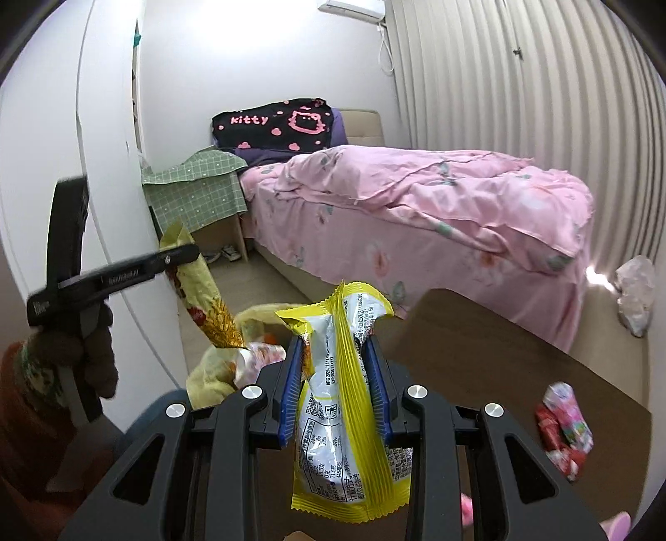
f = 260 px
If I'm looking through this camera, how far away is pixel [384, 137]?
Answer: around 241.9 cm
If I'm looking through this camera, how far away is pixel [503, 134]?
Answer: around 157.7 cm
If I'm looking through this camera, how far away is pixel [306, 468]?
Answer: around 8.6 cm
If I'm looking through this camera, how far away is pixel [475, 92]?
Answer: around 156.0 cm
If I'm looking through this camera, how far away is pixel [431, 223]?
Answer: around 50.8 cm
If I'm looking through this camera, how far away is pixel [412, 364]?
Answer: around 30.7 cm
